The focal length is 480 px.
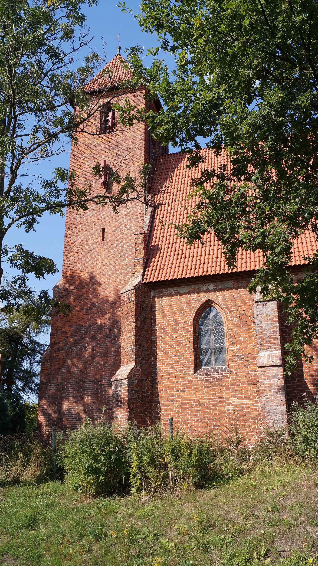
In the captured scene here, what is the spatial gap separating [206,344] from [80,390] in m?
4.10

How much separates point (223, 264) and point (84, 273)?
191 inches

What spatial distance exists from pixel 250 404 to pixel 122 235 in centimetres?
691

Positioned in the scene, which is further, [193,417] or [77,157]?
[77,157]

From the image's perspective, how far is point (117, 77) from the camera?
18982 millimetres

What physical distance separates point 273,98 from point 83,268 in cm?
1025

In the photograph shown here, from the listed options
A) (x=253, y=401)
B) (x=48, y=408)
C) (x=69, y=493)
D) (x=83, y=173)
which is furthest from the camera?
(x=83, y=173)

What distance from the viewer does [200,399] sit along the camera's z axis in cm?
1299

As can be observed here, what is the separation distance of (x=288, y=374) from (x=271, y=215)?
2.99m

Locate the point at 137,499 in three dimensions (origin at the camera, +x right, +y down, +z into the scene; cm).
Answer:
(-43, 429, 966)

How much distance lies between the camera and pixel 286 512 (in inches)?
307

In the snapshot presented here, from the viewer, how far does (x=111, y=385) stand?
14.2m

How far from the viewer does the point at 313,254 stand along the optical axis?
1214 centimetres

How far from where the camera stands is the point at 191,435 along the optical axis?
41.7 feet

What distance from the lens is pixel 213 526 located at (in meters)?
7.76

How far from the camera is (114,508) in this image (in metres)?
9.07

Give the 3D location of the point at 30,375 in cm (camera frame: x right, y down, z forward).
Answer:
(-668, 479, 2518)

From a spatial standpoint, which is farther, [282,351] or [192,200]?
[192,200]

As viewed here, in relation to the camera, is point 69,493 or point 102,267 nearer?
point 69,493

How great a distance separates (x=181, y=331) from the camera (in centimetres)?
1378

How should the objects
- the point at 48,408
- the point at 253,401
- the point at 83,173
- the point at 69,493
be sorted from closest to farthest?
1. the point at 69,493
2. the point at 253,401
3. the point at 48,408
4. the point at 83,173

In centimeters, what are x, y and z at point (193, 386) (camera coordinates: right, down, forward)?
(94, 283, 1317)

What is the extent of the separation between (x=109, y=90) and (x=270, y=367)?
39.3 feet
